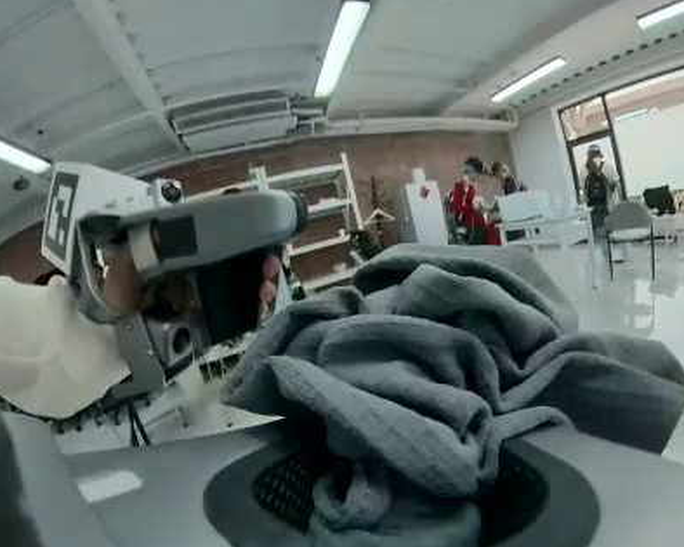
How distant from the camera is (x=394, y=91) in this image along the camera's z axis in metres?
3.314

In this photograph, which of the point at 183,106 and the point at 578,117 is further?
the point at 578,117

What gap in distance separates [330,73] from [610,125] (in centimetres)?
441.8

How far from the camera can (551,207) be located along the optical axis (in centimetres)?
196.5

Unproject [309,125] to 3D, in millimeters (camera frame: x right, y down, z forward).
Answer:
(-494, -1978, 3394)

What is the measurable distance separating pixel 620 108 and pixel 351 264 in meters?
5.061

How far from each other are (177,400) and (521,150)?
262.87 inches

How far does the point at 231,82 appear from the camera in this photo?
249.0 cm

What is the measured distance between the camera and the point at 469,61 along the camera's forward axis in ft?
8.571

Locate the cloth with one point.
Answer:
(429, 365)

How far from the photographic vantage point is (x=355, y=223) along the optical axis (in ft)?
11.675

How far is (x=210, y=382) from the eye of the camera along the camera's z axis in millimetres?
2687

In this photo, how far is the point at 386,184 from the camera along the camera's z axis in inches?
157.48

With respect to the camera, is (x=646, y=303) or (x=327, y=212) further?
(x=327, y=212)

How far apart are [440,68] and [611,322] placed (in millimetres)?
3497

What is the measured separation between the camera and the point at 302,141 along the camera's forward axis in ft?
12.105

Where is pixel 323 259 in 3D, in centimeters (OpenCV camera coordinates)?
(-26.0, -19.5, 377.5)

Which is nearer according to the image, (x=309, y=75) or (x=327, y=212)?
(x=309, y=75)
